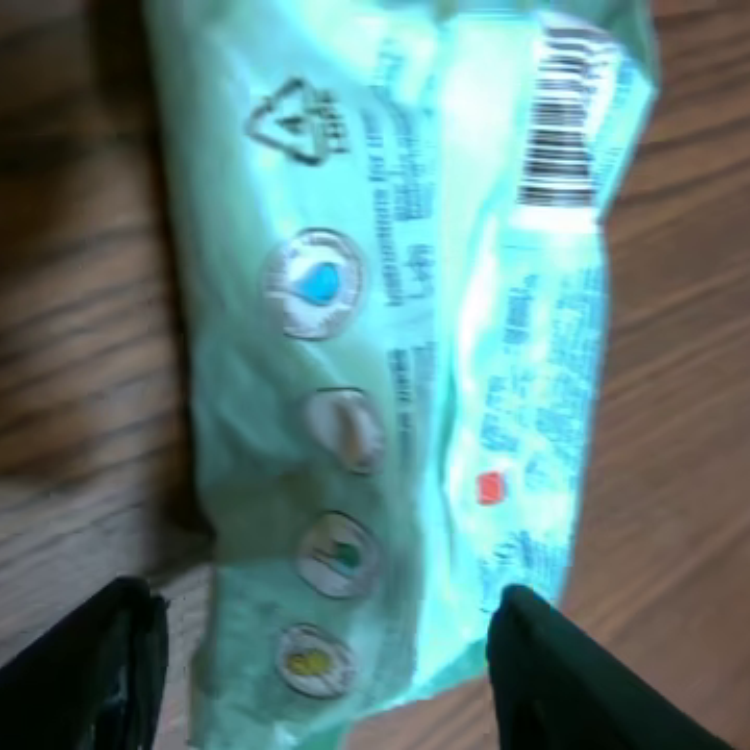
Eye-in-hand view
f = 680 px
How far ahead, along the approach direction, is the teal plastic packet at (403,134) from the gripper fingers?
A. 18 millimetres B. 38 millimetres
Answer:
A
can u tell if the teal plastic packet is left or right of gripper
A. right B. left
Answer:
A
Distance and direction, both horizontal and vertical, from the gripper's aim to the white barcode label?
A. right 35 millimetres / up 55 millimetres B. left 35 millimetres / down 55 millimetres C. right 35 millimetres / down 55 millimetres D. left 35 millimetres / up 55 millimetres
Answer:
A
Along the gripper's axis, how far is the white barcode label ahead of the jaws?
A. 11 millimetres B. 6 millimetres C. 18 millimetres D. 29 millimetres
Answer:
D
